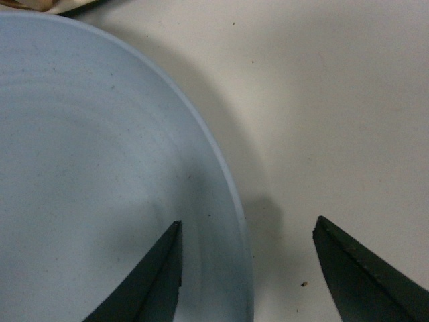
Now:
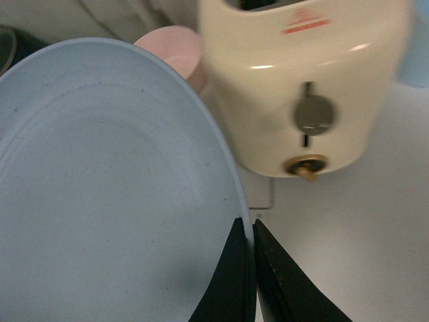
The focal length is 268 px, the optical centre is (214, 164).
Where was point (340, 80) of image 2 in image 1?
out of view
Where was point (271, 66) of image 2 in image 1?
out of view
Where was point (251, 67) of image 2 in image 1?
out of view
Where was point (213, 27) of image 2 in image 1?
out of view
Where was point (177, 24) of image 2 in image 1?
out of view
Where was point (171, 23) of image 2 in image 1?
out of view
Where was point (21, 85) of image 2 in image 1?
out of view
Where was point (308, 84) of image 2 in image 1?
out of view
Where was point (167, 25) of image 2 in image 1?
out of view
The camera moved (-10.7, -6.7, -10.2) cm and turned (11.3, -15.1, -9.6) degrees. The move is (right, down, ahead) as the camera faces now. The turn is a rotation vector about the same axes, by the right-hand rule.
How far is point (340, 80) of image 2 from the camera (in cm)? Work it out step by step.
In image 1: out of view, so can't triangulate
Estimated depth ≈ 15.9 cm
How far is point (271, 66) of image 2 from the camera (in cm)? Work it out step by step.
In image 1: out of view, so can't triangulate
Estimated depth ≈ 15.6 cm
